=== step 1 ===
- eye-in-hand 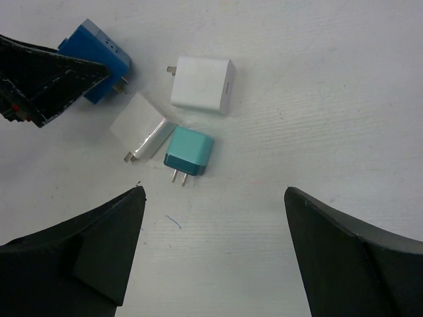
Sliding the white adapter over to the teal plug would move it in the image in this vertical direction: down.
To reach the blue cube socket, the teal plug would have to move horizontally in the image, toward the left.
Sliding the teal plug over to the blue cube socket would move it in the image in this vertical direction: up.
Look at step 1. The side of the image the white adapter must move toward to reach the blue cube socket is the left.
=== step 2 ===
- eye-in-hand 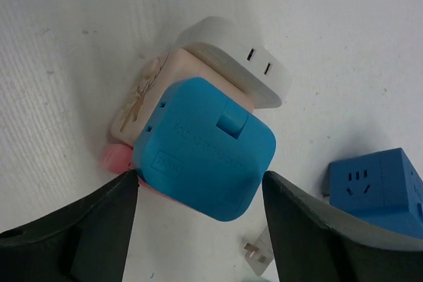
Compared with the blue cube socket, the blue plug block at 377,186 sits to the right in the photo.
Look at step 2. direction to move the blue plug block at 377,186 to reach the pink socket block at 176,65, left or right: left
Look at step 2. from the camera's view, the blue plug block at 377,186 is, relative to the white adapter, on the right.
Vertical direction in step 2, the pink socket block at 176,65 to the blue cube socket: down.
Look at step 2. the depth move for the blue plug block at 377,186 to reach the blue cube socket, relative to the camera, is closer
